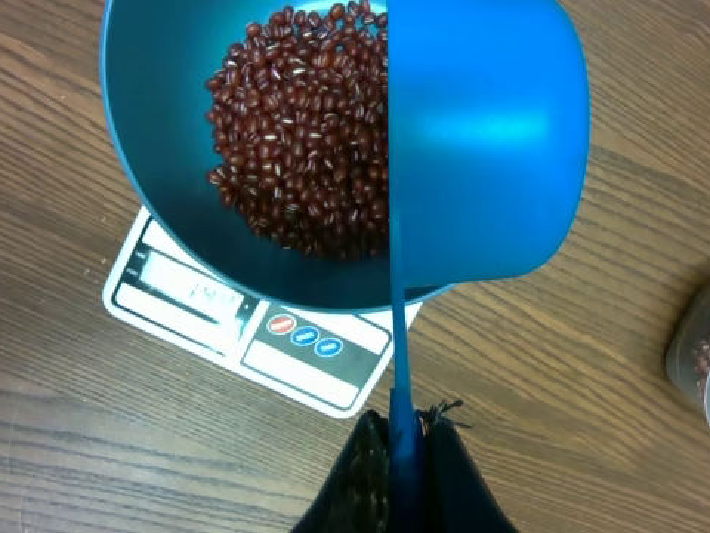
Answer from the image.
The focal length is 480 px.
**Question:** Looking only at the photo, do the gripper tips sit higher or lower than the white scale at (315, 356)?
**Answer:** In the photo, the gripper tips appear lower than the white scale at (315, 356).

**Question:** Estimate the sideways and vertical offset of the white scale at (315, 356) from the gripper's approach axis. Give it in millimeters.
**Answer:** Move 59 millimeters to the left and 88 millimeters down.

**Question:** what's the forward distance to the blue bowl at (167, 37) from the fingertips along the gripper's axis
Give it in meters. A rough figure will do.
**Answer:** Close to 0.14 meters.

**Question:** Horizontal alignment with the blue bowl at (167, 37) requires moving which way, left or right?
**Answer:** Left, that's it.

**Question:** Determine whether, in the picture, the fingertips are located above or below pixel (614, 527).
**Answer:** In the picture, the fingertips are above pixel (614, 527).

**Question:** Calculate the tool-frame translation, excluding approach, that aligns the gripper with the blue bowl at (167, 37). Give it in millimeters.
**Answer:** In the tool frame, pointing the fingers straight at the blue bowl at (167, 37) calls for a shift of 100 millimeters to the left and 75 millimeters up.

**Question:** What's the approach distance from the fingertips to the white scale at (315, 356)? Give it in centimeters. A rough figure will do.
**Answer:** About 15 centimeters along the axis.

